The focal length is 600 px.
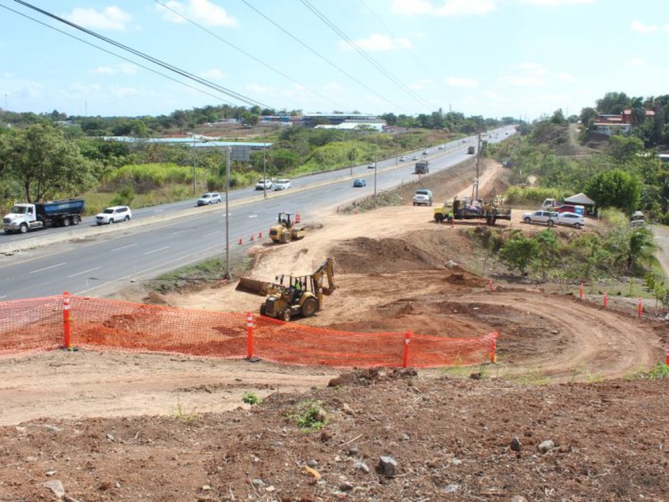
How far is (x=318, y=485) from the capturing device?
7482 mm

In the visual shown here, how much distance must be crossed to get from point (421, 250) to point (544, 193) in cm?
3249

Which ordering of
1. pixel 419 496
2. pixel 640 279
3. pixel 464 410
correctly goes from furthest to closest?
pixel 640 279
pixel 464 410
pixel 419 496

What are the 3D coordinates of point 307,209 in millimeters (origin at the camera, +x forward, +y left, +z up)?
(59688, 2670, 4077)

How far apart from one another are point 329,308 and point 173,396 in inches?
602

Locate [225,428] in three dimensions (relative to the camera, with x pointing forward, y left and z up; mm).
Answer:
(9935, 1797, -2921)

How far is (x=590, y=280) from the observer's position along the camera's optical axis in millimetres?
37227

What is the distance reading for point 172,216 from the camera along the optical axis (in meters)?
53.6

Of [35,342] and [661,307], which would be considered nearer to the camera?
[35,342]

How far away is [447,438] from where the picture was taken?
354 inches

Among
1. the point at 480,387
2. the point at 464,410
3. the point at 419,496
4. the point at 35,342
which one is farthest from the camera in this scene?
the point at 35,342

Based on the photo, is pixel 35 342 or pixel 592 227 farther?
pixel 592 227

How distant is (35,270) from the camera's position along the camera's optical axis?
32.8 meters

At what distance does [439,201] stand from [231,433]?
7175 cm

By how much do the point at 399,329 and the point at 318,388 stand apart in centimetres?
1000

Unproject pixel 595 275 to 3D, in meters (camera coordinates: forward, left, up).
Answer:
(38.65, -16.93, -1.61)

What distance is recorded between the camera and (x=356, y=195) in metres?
70.2

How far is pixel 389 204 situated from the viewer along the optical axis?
66395 mm

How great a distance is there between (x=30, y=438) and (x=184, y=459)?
2454 millimetres

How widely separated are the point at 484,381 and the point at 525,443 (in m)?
5.81

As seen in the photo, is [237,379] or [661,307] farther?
[661,307]

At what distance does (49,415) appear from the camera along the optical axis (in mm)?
11190

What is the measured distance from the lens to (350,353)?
62.2 ft
